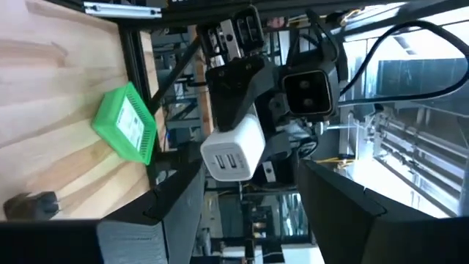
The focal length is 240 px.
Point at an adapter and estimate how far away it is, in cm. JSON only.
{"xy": [234, 149], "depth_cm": 14.4}
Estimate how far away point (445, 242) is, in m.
0.041
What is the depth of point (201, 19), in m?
0.534
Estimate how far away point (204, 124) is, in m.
1.702
